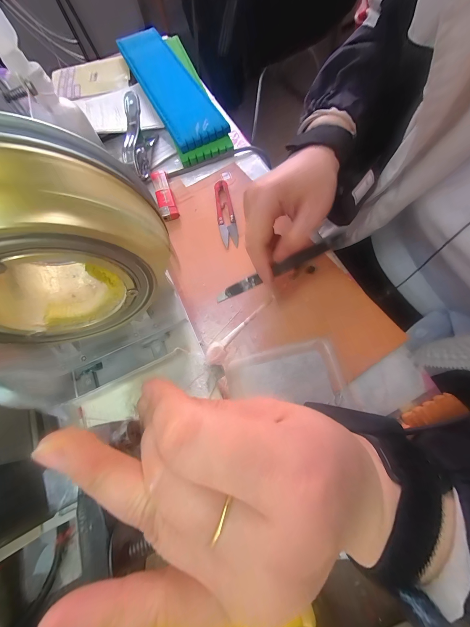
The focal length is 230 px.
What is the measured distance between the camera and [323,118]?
22.5 cm

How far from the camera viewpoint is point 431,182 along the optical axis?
7.99 inches

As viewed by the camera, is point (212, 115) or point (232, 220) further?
point (212, 115)

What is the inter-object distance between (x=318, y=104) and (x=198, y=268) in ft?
0.678

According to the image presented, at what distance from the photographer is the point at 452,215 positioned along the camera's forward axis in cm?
20.6

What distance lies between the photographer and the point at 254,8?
2.558 feet

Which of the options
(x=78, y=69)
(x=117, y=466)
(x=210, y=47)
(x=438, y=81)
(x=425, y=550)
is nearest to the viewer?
(x=117, y=466)

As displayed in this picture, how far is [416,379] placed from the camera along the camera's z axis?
0.731 feet

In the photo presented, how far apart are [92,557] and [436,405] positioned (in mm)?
261

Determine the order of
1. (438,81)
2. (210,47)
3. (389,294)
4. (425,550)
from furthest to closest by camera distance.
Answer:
1. (210,47)
2. (389,294)
3. (438,81)
4. (425,550)

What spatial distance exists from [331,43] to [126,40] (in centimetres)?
128.9

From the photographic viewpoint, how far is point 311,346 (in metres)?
0.238

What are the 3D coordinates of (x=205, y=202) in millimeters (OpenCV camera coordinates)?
(-41, -153, 323)

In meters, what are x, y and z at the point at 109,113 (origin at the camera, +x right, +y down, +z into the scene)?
(-0.214, -0.340, 0.396)

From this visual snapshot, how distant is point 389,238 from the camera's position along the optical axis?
1.031 ft

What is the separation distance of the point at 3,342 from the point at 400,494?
21.3 centimetres

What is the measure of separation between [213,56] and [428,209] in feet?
5.714

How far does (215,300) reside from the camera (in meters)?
0.269

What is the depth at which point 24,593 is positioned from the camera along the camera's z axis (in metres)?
0.197

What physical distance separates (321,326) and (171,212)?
0.237m

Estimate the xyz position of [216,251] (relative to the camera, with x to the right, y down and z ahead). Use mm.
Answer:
(-23, -78, 295)

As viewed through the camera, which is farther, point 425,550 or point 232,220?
point 232,220

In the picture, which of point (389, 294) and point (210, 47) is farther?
point (210, 47)
